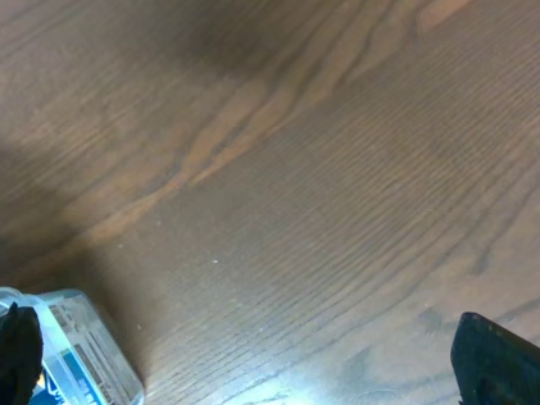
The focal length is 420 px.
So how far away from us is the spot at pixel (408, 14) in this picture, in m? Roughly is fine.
0.34 m
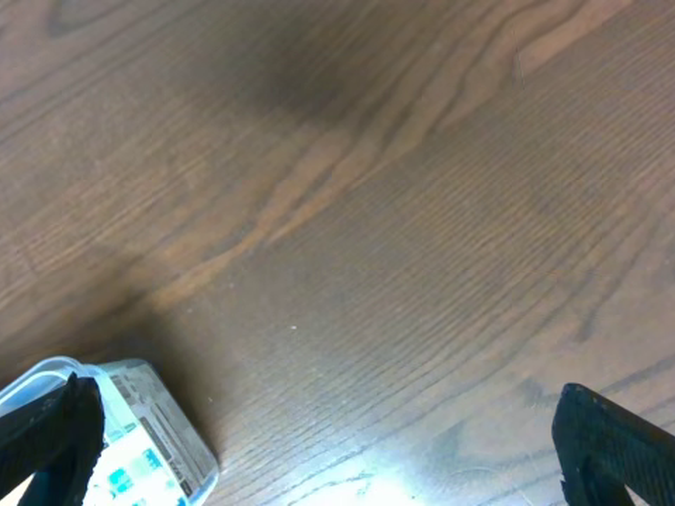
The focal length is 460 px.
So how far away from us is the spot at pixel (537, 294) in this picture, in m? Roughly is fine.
0.32 m
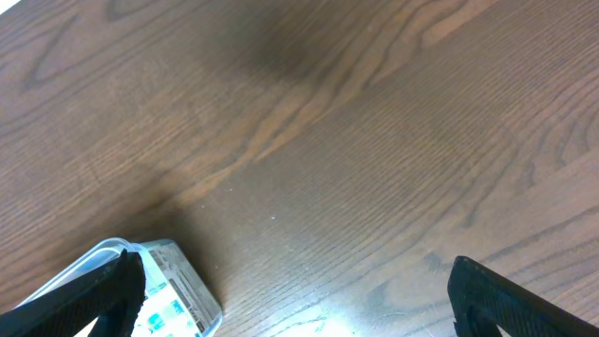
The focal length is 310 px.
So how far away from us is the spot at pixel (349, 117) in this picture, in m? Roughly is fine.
0.34 m
